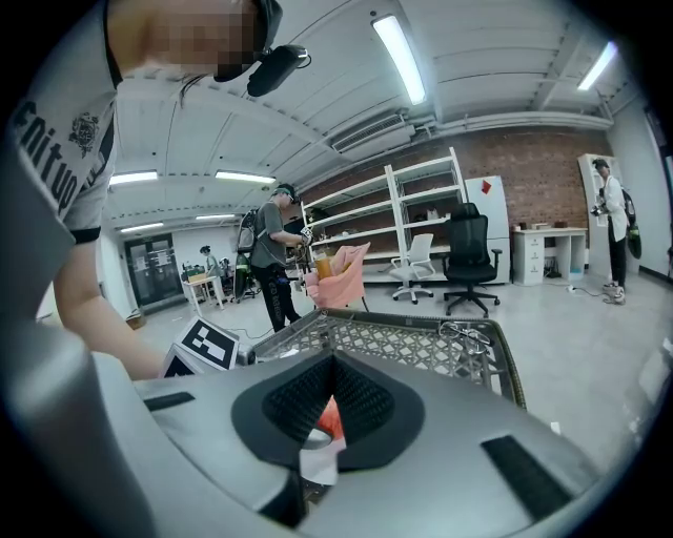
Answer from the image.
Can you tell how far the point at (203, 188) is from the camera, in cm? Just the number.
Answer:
232
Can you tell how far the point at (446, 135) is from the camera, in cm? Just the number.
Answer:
165
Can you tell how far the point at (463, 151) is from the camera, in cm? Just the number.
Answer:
167
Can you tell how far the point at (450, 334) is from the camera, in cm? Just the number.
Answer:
32
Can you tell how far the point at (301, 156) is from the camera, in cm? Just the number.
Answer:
228
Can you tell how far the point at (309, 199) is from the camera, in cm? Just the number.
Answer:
342
